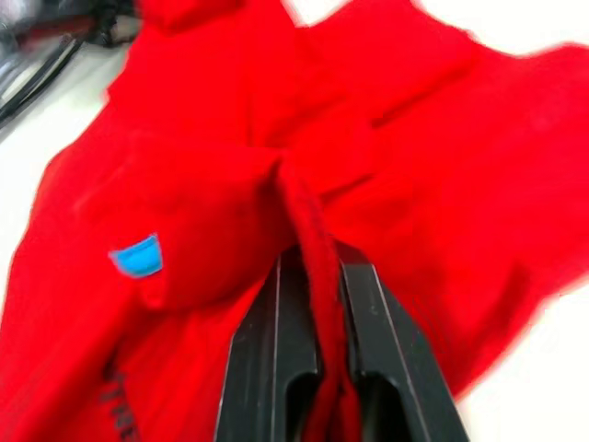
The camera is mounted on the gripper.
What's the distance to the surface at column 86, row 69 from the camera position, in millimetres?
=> 291
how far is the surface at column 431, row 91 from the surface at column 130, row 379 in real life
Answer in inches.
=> 6.0
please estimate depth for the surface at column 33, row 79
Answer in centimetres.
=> 29.9
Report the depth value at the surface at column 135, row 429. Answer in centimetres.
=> 10.9
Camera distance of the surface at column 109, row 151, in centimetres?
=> 15.6
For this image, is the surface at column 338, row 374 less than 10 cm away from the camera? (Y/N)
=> Y
